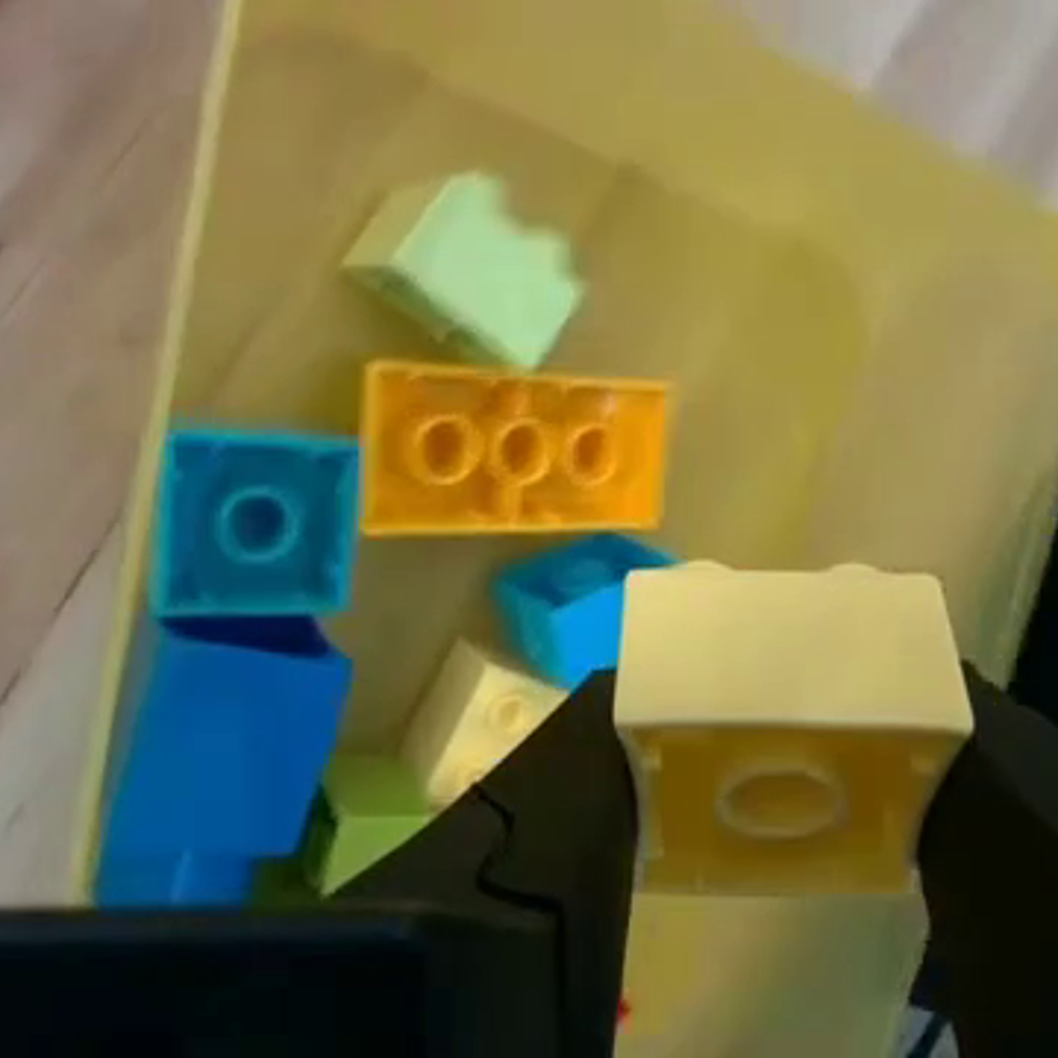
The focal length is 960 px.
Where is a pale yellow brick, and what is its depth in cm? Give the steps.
Location: (780, 762)
Edges: (615, 728), (971, 728)
Size in pixels = 971 − 615 = 356 px
Actual size ≈ 3.1 cm
Depth = focal length × actual size ÷ size in pixels = 960 × 3.1 ÷ 356 = 8.4 cm
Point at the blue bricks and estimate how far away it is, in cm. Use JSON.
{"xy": [251, 527], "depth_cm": 16.4}
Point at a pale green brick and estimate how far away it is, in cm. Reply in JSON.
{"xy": [468, 265], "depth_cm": 16.3}
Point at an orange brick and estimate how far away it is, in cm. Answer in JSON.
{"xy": [515, 451], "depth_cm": 19.0}
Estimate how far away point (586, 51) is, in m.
0.200
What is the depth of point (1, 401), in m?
0.160
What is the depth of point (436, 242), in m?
0.160
